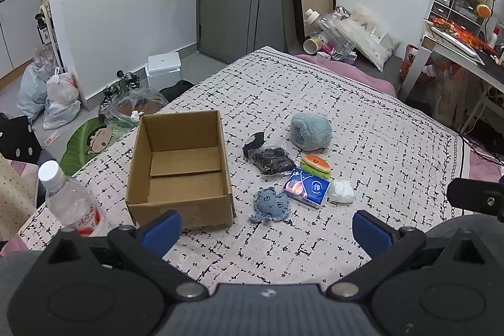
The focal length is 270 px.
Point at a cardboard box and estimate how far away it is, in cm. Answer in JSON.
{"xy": [178, 166], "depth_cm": 50.0}
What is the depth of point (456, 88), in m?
0.848
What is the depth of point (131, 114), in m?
1.217
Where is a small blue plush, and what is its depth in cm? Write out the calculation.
Pixel: (310, 131)
Endpoints: (290, 132), (332, 132)
Size in the image = 332 − 290 = 42 px
Actual size ≈ 8.9 cm
Depth = focal length × actual size / size in the image = 270 × 8.9 / 42 = 57.2 cm
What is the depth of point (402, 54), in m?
1.067
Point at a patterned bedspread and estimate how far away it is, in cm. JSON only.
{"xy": [399, 159], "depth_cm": 55.4}
